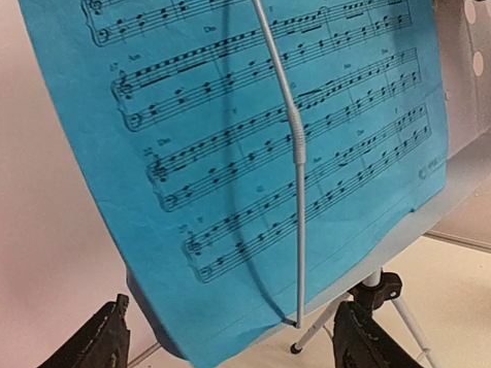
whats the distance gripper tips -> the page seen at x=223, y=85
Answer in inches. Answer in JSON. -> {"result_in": 3.1}
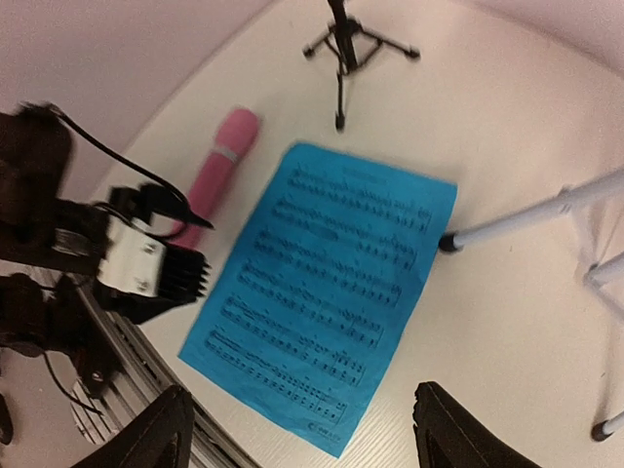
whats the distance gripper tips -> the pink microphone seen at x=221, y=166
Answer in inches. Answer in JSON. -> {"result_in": 13.6}
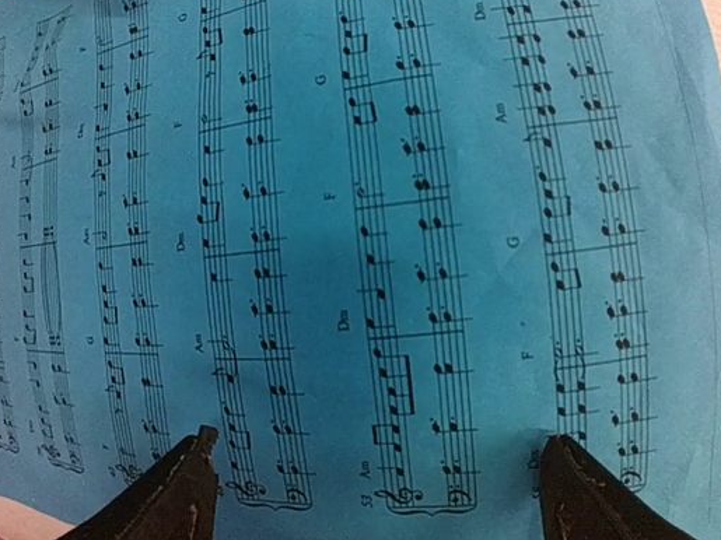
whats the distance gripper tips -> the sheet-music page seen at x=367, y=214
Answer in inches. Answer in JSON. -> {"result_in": 2.2}
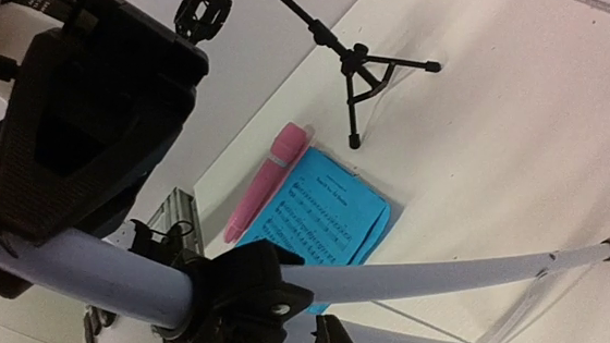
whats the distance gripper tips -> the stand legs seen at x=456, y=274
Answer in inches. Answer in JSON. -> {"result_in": 3.3}
